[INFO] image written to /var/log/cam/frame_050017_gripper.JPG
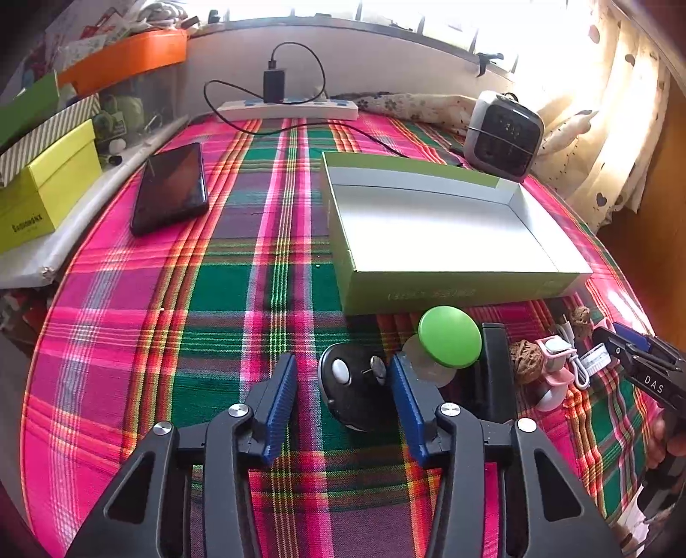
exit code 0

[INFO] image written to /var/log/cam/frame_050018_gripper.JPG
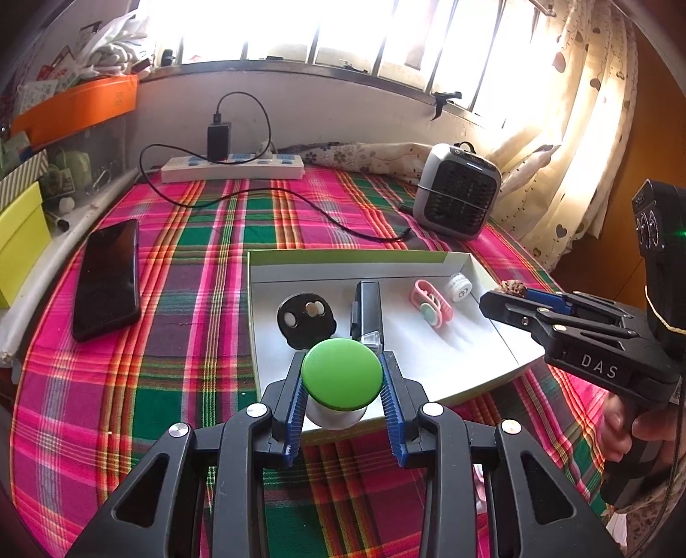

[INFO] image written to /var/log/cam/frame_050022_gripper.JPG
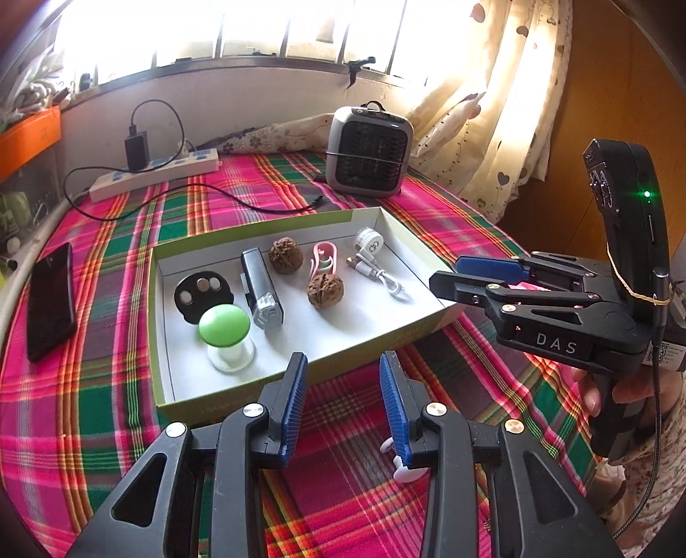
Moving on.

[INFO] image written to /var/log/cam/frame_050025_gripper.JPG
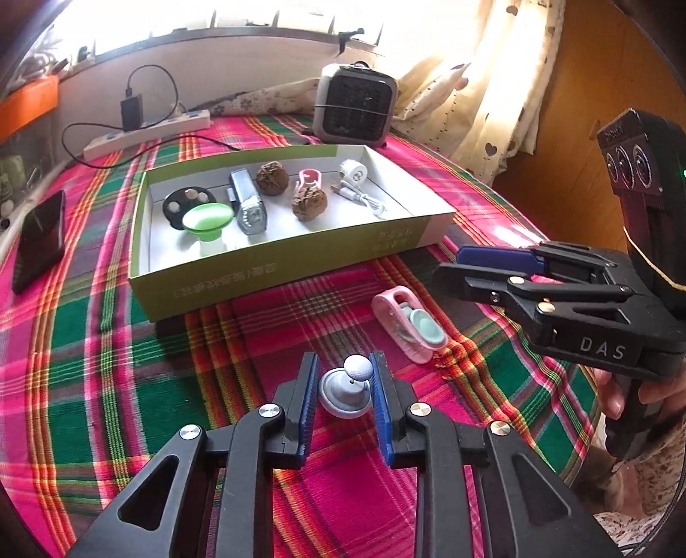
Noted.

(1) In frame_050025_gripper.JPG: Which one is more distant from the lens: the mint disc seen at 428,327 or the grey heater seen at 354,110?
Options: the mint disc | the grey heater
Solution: the grey heater
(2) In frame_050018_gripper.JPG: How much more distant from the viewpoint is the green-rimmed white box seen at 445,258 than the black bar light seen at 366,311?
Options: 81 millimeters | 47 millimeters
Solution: 81 millimeters
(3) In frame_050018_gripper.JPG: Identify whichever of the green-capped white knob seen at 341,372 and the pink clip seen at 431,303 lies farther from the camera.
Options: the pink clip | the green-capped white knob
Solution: the pink clip
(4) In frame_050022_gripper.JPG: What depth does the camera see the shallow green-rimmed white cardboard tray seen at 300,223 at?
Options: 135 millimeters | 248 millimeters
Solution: 248 millimeters
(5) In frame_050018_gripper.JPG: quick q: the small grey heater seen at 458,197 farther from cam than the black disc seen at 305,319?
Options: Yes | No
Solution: Yes
